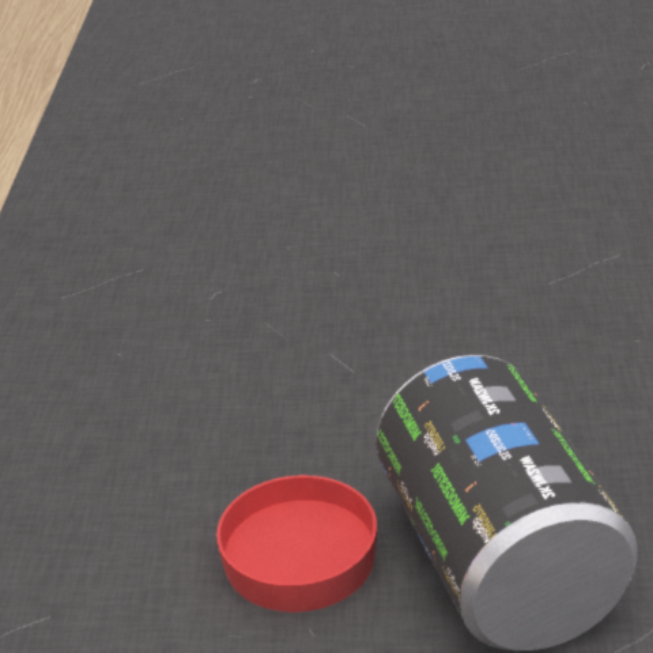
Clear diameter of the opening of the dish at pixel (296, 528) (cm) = 6.6
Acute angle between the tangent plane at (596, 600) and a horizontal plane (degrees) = 90
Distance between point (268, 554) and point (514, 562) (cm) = 12.9
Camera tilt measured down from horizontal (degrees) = 35
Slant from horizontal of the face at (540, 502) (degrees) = 3
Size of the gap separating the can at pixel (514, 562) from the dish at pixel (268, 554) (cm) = 1.3
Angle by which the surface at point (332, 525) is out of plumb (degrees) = 90
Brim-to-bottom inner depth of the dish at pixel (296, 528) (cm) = 1.3
